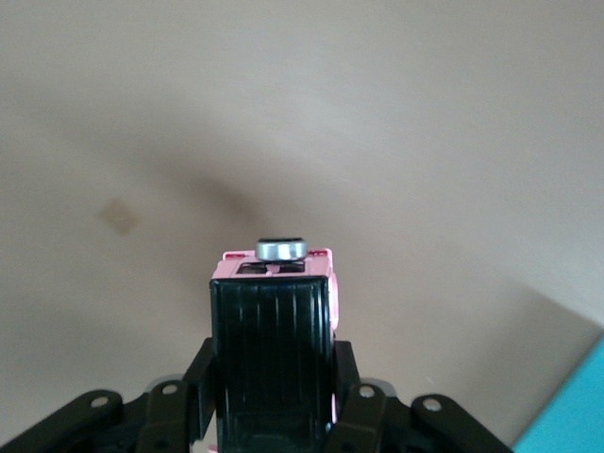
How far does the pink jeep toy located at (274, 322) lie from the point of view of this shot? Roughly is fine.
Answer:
Looks like 0.14 meters.
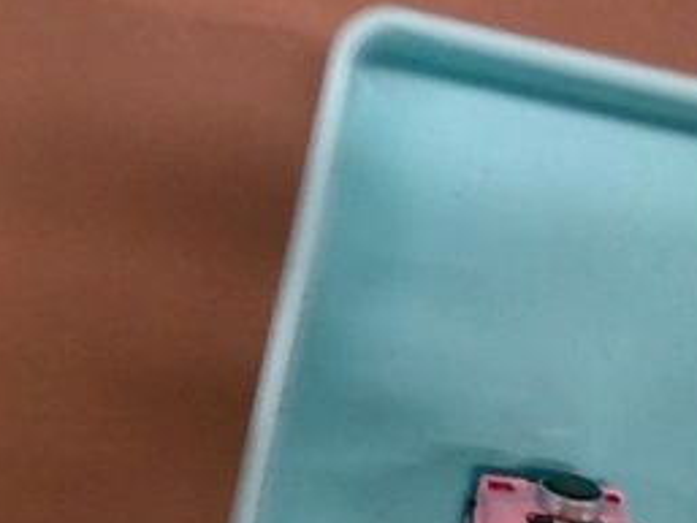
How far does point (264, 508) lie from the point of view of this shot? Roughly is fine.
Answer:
Looks like 0.38 meters.
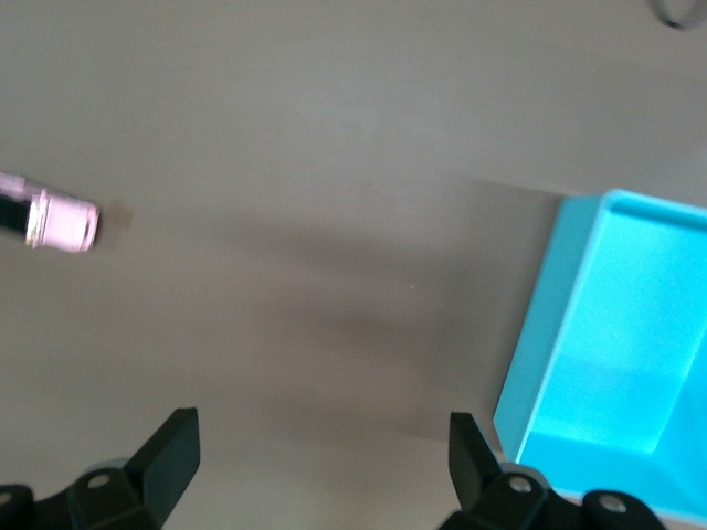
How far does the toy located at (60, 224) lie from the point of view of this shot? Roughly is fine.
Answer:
Looks like 0.47 meters.
